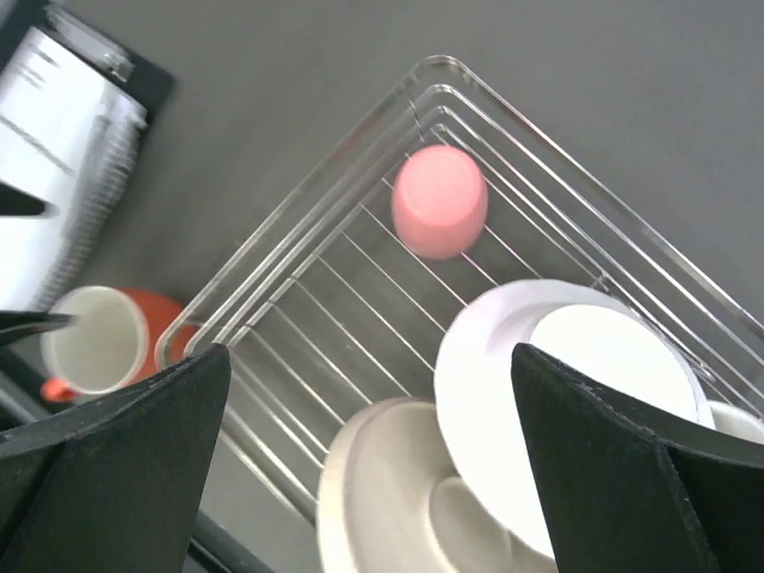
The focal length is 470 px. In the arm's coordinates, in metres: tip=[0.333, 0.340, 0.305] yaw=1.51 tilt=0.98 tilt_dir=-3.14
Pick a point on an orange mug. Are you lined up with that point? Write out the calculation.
Orange mug: pixel (97, 357)
Where the gripper would land if lowered vertically: (402, 344)
Gap right in the image ≈ -0.253 m
Gap up in the image ≈ -0.013 m
Image right, in the arm's axes = (cos(yaw), sin(yaw)) = (cos(1.51), sin(1.51)) = (0.061, 0.998)
Image up, in the arm's axes = (-sin(yaw), cos(yaw)) = (-0.998, 0.061)
Move = gap right × image right + gap up × image up = -0.253 × (0.061, 0.998) + (-0.013) × (-0.998, 0.061) = (-0.002, -0.253) m
Goal = tip + move = (0.333, 0.340) + (-0.002, -0.253) = (0.331, 0.087) m
Distance to move = √((-0.002)² + (-0.253)²) = 0.253 m
Lined up (within 0.02 m)? 0.253 ≥ 0.02, so no
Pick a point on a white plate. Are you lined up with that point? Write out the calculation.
White plate: pixel (479, 420)
Where the gripper would land if lowered vertically: (402, 344)
Gap right in the image ≈ 0.053 m
Gap up in the image ≈ -0.047 m
Image right, in the arm's axes = (cos(yaw), sin(yaw)) = (cos(1.51), sin(1.51)) = (0.061, 0.998)
Image up, in the arm's axes = (-sin(yaw), cos(yaw)) = (-0.998, 0.061)
Move = gap right × image right + gap up × image up = 0.053 × (0.061, 0.998) + (-0.047) × (-0.998, 0.061) = (0.050, 0.050) m
Goal = tip + move = (0.333, 0.340) + (0.050, 0.050) = (0.383, 0.390) m
Distance to move = √(0.050² + 0.050²) = 0.071 m
Lined up (within 0.02 m)? 0.071 ≥ 0.02, so no
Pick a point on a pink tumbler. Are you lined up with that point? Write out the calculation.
Pink tumbler: pixel (442, 191)
Where the gripper would land if lowered vertically: (402, 344)
Gap right in the image ≈ 0.030 m
Gap up in the image ≈ 0.099 m
Image right, in the arm's axes = (cos(yaw), sin(yaw)) = (cos(1.51), sin(1.51)) = (0.061, 0.998)
Image up, in the arm's axes = (-sin(yaw), cos(yaw)) = (-0.998, 0.061)
Move = gap right × image right + gap up × image up = 0.030 × (0.061, 0.998) + 0.099 × (-0.998, 0.061) = (-0.097, 0.036) m
Goal = tip + move = (0.333, 0.340) + (-0.097, 0.036) = (0.236, 0.376) m
Distance to move = √((-0.097)² + 0.036²) = 0.103 m
Lined up (within 0.02 m)? 0.103 ≥ 0.02, so no
